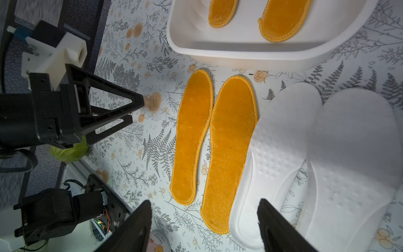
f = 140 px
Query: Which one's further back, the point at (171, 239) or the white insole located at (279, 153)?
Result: point at (171, 239)
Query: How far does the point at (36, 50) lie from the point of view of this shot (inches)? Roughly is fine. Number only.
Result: 6
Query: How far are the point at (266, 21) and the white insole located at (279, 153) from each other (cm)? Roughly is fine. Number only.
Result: 19
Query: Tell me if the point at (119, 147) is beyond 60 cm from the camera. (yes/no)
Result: No
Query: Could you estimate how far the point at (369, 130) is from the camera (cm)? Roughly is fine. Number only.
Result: 15
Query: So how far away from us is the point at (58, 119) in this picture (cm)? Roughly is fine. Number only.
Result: 14
